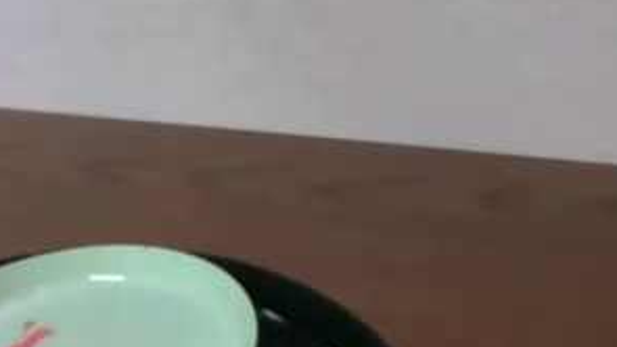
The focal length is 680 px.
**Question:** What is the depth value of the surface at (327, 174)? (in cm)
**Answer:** 56.8

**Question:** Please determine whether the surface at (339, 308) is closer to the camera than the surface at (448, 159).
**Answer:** yes

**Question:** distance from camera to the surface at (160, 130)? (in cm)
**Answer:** 65.0

